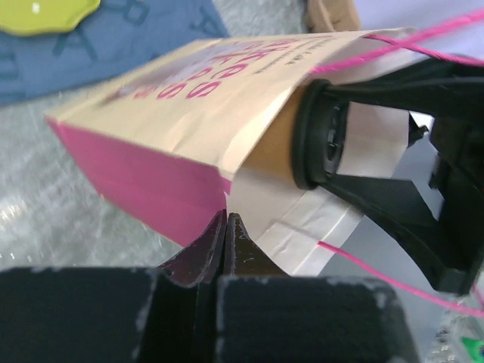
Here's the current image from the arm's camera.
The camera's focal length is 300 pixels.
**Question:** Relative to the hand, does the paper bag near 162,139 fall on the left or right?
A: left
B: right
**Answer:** A

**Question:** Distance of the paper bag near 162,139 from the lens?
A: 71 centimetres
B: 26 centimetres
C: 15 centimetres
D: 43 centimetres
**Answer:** C

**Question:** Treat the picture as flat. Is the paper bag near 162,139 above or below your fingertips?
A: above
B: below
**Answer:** A

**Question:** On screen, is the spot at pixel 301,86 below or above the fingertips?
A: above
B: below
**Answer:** A

